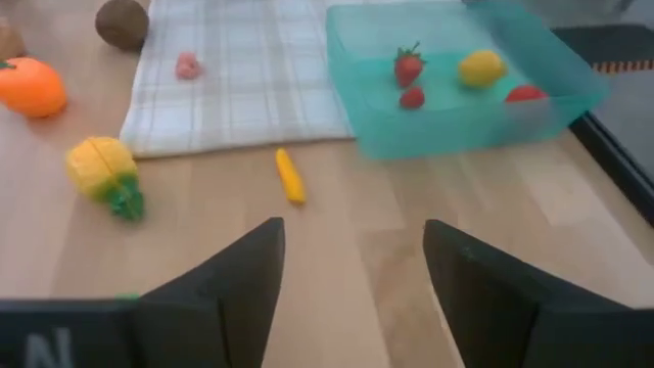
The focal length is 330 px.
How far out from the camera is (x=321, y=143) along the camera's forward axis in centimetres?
34.8

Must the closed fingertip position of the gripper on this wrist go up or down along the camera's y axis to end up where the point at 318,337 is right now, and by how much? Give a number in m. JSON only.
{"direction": "down", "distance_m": 0.095}

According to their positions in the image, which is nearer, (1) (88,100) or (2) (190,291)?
(2) (190,291)

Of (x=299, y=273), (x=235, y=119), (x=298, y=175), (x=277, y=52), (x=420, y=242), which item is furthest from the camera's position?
(x=277, y=52)

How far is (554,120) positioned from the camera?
1.116 feet

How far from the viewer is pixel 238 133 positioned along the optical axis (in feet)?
1.113

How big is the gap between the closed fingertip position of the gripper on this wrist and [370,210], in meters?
0.201

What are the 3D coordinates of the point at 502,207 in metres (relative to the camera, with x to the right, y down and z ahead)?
(0.172, 0.024, 0.320)

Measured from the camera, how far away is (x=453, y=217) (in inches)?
12.18

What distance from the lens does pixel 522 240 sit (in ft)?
0.987

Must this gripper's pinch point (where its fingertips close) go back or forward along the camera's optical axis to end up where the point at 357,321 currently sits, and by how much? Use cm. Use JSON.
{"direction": "forward", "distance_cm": 14.1}

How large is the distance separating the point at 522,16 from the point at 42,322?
0.523 meters

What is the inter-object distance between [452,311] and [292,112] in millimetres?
302

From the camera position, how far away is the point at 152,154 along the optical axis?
0.315m

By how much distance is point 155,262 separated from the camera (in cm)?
26.3

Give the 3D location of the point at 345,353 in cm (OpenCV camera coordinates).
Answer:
(1.5, 12.3, 23.7)

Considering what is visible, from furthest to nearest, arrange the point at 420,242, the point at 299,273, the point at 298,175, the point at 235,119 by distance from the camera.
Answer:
the point at 235,119, the point at 298,175, the point at 420,242, the point at 299,273

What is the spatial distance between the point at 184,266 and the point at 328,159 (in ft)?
0.536

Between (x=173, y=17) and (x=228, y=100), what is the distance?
0.188 meters

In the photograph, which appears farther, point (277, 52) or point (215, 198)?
point (277, 52)

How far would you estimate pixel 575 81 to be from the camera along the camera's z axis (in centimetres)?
36.1

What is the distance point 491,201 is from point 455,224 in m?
0.050

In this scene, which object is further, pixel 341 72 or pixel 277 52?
pixel 277 52

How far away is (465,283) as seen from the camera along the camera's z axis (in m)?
0.083

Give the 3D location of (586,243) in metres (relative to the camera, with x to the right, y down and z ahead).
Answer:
(0.242, 0.057, 0.304)

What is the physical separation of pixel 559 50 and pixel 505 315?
42.2 cm

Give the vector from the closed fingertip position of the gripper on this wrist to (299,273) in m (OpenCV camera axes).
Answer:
(-0.031, 0.055, 0.159)
